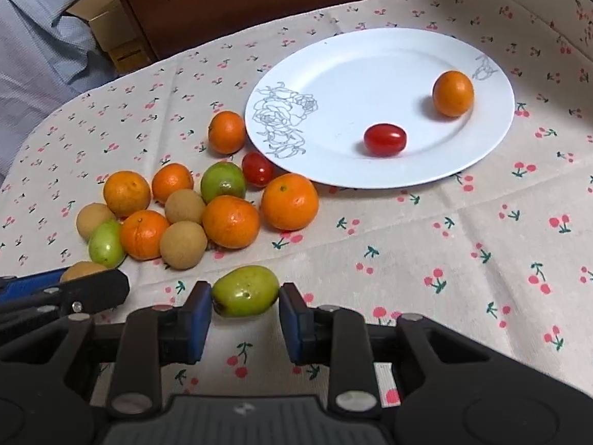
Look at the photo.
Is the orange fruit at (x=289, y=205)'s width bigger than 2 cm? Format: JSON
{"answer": true}
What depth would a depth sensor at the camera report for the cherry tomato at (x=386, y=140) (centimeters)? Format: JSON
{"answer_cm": 21.4}
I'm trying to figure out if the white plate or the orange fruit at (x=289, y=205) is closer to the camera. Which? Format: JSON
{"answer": "orange fruit"}
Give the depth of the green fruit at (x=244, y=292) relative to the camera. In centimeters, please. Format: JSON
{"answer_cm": 14.3}
